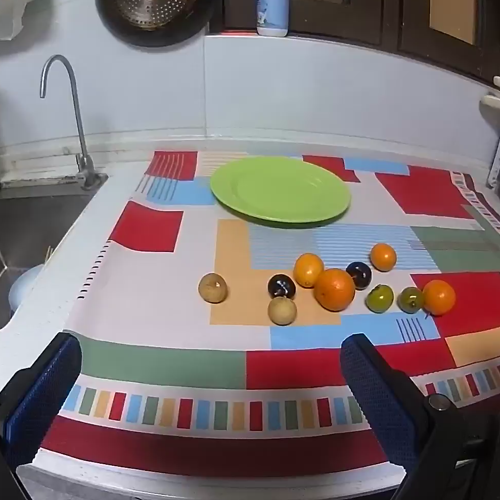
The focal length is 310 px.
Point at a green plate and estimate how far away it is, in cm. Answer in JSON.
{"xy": [281, 190], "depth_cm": 48.5}
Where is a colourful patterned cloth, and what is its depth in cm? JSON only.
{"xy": [163, 365], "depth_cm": 24.8}
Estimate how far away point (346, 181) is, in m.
0.528
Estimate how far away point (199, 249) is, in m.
0.374
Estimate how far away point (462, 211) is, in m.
0.451
